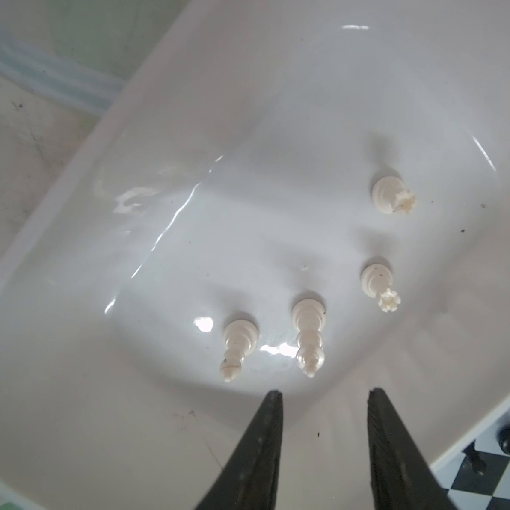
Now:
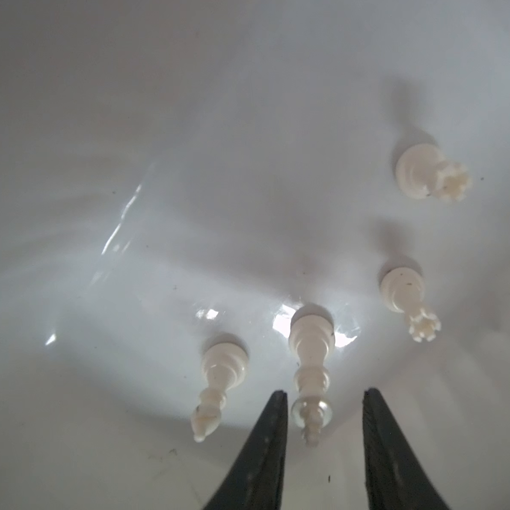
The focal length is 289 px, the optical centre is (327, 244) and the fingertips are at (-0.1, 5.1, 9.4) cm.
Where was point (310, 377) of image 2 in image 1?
[309, 336]
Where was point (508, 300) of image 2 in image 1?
[453, 288]
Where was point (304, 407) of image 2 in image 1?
[304, 352]
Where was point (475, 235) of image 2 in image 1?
[429, 241]
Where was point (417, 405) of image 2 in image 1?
[388, 368]
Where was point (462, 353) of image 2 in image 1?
[420, 328]
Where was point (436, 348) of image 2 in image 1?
[402, 325]
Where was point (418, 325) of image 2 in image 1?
[386, 301]
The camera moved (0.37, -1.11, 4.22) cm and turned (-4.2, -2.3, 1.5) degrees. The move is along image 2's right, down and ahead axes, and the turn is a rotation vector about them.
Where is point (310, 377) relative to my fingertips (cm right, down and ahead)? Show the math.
In image 1: (309, 336)
Lens distortion: small
Without the rotation = (309, 336) rotated by (4.2, 2.3, -1.5) degrees = (323, 313)
Shift in y = 313 - 377 = -64 px
Pixels from centre = 313 - 244 = 69 px
Depth = (focal length * move down - pixels from centre * move ahead) / shift = (289 * (-1.11) - 69 * 4.22) / (-64) = (-320.79 - 291.18) / (-64) = -611.97 / (-64) = 9.6 cm
Right of the camera ~ -0.5 cm
Down from the camera ~ 4.1 cm
From the fingertips = (right, down, depth) - fingertips = (-0.5, 4.1, 9.6) - (-0.1, 5.1, 9.4) = (-0.4, -1.0, 0.2) cm
Between the fingers? maybe
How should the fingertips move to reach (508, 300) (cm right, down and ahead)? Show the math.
In image 1: (453, 288)
Lens distortion: small
Without the rotation = (453, 288) rotated by (4.2, 2.3, -1.5) degrees = (467, 264)
Shift in x = 467 - 508 = -41 px
Pixels from centre = 467 - 327 = 140 px
Depth = (focal length * move right - pixels from centre * move ahead) / shift = (289 * 0.37 - 140 * 4.22) / (-41) = (106.93 - 590.8) / (-41) = -483.87 / (-41) = 11.8 cm
Right of the camera ~ 7.4 cm
Down from the camera ~ 2.1 cm
From the fingertips = (right, down, depth) - fingertips = (7.4, 2.1, 11.8) - (-0.1, 5.1, 9.4) = (7.5, -3.0, 2.4) cm
Between the fingers? no
